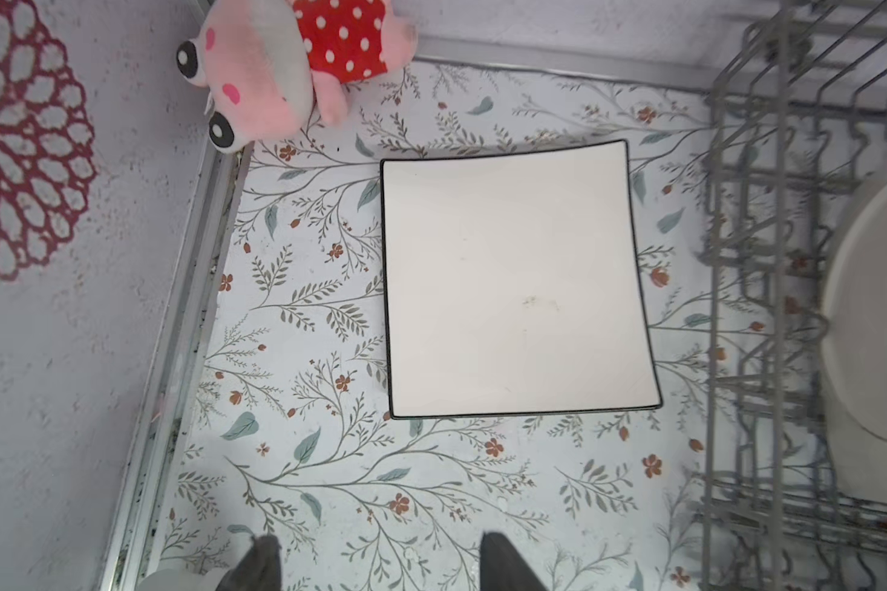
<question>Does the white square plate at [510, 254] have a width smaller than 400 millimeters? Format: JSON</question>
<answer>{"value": true}</answer>
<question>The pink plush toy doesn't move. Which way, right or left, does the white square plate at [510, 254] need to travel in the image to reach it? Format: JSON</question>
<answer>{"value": "left"}</answer>
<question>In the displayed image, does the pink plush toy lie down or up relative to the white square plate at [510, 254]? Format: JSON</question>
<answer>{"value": "up"}</answer>
